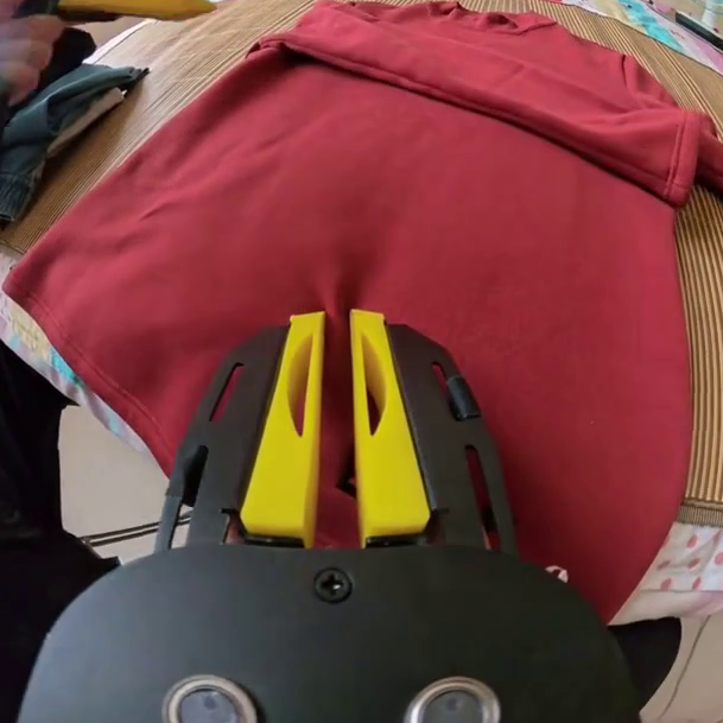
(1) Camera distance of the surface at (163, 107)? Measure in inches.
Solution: 14.0 inches.
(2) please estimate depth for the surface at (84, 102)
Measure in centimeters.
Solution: 32.1 centimeters.
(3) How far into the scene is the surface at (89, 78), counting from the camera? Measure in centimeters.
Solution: 29.4 centimeters.
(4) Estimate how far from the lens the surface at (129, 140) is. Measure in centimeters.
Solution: 33.6 centimeters.
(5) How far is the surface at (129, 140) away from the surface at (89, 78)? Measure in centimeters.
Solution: 17.2 centimeters.
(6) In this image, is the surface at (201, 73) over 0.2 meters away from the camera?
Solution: Yep.
